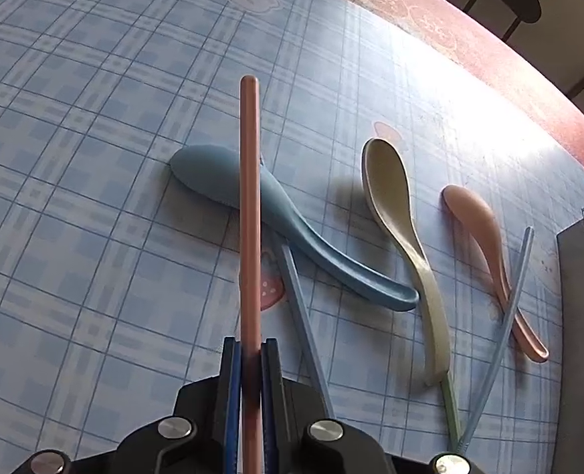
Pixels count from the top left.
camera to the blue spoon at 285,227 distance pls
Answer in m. 0.203 m
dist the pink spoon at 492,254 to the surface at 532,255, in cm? 8.5 cm
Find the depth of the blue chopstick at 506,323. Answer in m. 0.249 m
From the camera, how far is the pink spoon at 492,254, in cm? 26.8 cm
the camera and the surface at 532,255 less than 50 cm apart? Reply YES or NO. YES
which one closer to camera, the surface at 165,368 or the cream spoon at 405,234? the surface at 165,368
